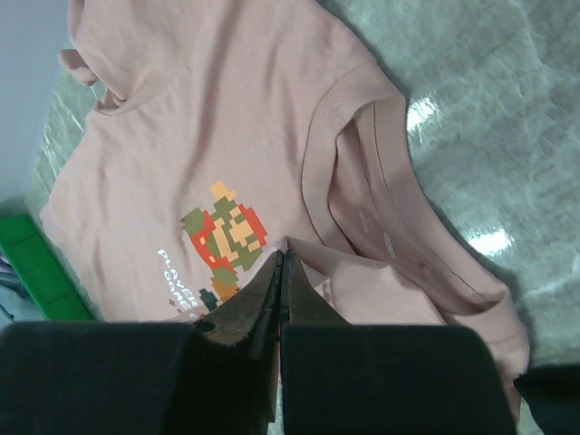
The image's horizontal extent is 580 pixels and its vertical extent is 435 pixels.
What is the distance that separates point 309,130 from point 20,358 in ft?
0.70

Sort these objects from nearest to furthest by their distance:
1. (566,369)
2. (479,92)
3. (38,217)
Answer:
(479,92) < (566,369) < (38,217)

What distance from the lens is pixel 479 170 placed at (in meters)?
0.19

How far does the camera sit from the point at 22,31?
330 millimetres

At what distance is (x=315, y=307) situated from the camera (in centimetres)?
8.8

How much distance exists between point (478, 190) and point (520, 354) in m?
0.10

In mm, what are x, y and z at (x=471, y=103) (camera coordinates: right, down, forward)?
(89, -57, 181)

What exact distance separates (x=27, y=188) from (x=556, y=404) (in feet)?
2.43

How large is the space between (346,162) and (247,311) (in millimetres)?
158

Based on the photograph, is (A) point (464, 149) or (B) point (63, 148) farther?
(B) point (63, 148)

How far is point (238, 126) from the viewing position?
27.4cm

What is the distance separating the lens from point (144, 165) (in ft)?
1.17

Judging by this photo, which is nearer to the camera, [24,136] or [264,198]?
[264,198]

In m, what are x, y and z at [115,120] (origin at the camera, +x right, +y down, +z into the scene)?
(-0.170, -0.088, 0.330)

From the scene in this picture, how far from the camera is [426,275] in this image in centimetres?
23.0

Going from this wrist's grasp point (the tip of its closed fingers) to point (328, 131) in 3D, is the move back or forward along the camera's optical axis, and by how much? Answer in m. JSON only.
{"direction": "forward", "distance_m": 0.071}

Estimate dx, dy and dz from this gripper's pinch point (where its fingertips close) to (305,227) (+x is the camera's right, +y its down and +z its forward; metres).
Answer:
(0.012, -0.009, 0.123)

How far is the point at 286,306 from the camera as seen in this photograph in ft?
0.29

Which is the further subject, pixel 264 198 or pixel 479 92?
pixel 264 198

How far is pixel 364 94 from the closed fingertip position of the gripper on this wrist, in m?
0.10

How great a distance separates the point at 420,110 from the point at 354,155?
0.05m

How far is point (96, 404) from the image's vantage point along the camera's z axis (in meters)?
0.03

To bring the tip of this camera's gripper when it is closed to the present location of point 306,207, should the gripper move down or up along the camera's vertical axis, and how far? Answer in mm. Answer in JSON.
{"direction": "up", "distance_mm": 25}

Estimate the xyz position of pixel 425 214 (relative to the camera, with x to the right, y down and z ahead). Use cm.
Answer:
(7.8, -0.1, 21.6)

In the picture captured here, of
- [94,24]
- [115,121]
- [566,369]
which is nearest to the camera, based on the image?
[566,369]

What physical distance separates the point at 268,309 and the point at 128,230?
406 millimetres

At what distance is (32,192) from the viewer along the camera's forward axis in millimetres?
596
